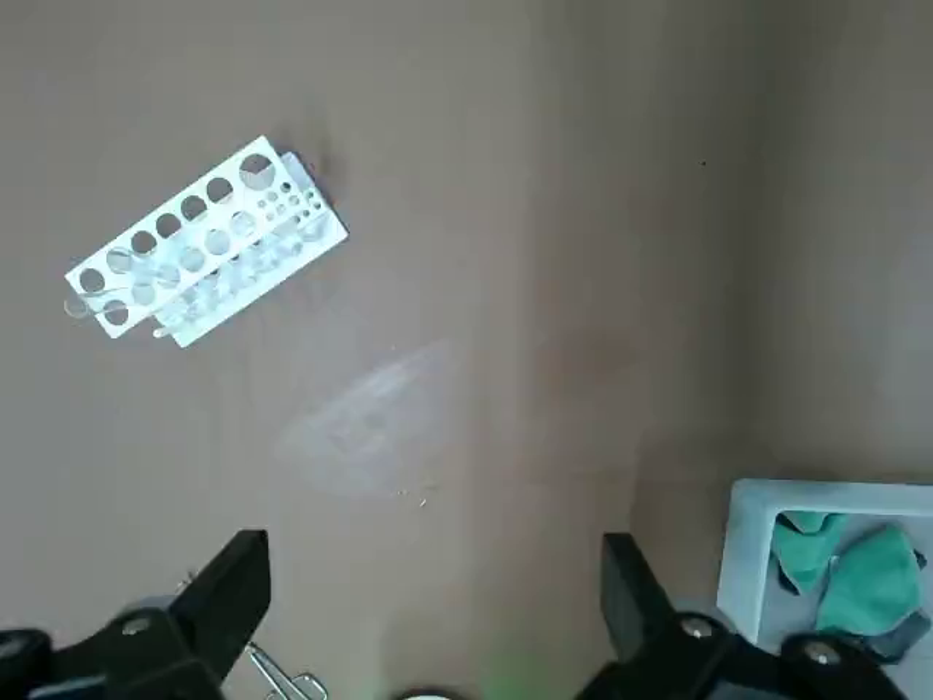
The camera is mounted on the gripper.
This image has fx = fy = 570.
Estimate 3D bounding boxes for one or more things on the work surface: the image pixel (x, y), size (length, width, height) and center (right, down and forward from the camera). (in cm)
white test tube rack: [216, 247]; [22.5, 10.5, 9.8]; [-24.3, -9.4, 54.7] cm

